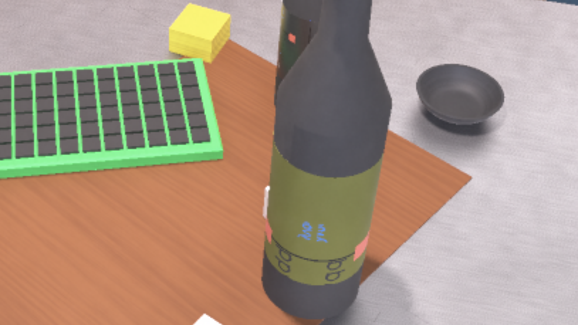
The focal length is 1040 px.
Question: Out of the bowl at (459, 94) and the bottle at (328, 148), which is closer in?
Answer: bottle

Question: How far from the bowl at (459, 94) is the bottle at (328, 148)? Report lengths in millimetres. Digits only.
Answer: 355

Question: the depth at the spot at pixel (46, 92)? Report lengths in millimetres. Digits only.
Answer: 927

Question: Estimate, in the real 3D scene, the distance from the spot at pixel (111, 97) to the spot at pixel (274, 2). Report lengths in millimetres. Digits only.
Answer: 241

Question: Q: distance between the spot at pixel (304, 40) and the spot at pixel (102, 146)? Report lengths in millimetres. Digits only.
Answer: 196

